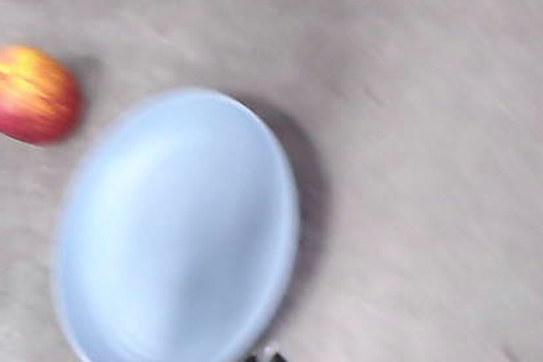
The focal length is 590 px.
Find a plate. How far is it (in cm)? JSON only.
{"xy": [177, 239], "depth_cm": 41.2}
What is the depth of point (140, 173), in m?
0.446
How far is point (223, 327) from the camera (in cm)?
37.5
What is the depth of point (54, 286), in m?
0.469
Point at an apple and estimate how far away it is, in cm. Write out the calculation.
Position in the image: (28, 95)
Opposite edges: (9, 136), (49, 55)
Span in pixels = √((49 − 9)² + (136 − 55)²) = 90 px
True span ≈ 7.0 cm
Depth = focal length × true span / span in pixels = 590 × 7.0 / 90 = 45.9 cm
